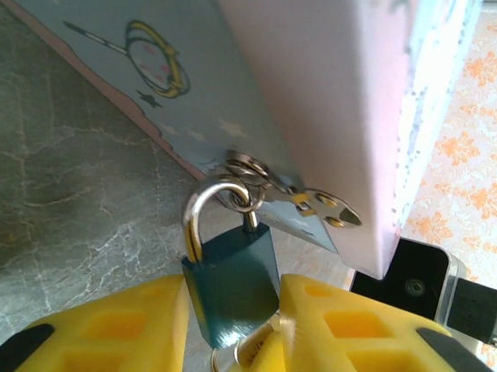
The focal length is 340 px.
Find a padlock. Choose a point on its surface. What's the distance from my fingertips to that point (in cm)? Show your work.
Where the fingertips would meet: at (233, 290), depth ≈ 9.4 cm
Padlock: at (230, 271), depth ≈ 8.6 cm
Forward = object depth - fingertip depth = 8.6 - 9.4 = -0.8 cm
Right of the fingertips ≈ -0.1 cm
Down from the fingertips ≈ -0.8 cm
Straight-line distance = √(forward² + right² + down²) = √((-0.8)² + (-0.1)² + (-0.8)²) = 1.1 cm
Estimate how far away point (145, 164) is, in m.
0.116
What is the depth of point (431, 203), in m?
0.587
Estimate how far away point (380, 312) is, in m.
0.069
